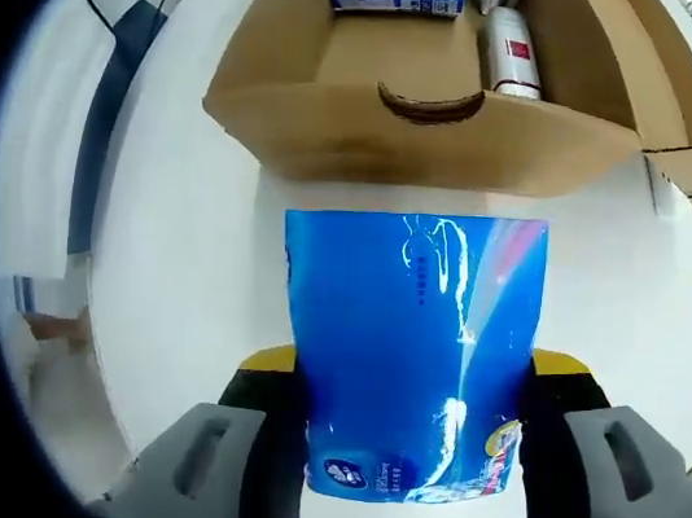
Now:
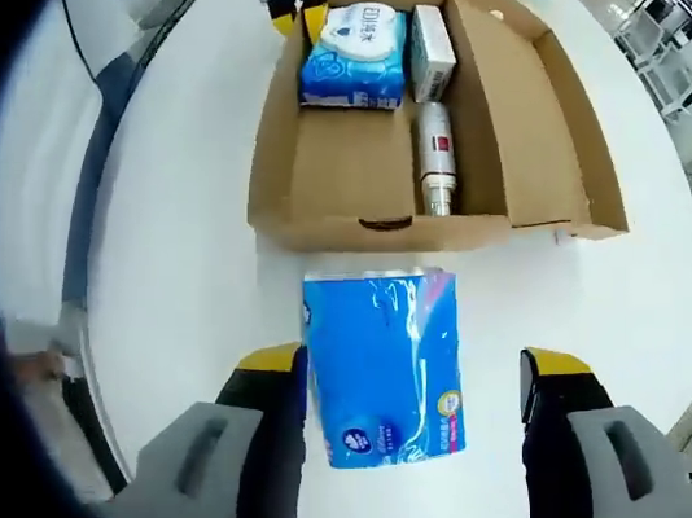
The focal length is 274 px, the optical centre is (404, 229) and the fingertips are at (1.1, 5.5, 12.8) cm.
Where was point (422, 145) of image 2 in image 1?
[492, 54]
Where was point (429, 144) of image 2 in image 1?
[501, 48]
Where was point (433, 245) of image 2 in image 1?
[509, 179]
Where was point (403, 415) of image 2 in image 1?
[422, 451]
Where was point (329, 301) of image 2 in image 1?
[326, 241]
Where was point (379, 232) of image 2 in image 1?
[419, 129]
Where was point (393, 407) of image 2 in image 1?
[409, 436]
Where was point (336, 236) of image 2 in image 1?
[349, 144]
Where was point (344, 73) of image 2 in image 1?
out of view
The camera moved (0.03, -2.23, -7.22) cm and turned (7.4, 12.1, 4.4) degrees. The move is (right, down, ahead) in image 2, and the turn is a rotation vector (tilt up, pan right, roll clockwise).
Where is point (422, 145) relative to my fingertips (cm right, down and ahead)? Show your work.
Same point in image 1: (492, 54)
Lens distortion: too large to triangulate
Estimated depth ~ 23.7 cm
Right of the camera ~ 1.6 cm
Down from the camera ~ -7.5 cm
Offset = (right, down, depth) - fingertips = (1.6, -7.5, 23.7) - (1.1, 5.5, 12.8) = (0.5, -13.0, 10.9) cm
Would the fingertips close on that exact spot? no
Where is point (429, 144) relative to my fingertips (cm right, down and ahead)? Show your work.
Same point in image 1: (501, 48)
Lens distortion: too large to triangulate
Estimated depth ~ 23.1 cm
Right of the camera ~ 2.2 cm
Down from the camera ~ -7.5 cm
Offset = (right, down, depth) - fingertips = (2.2, -7.5, 23.1) - (1.1, 5.5, 12.8) = (1.1, -13.0, 10.3) cm
Would the fingertips close on that exact spot? no
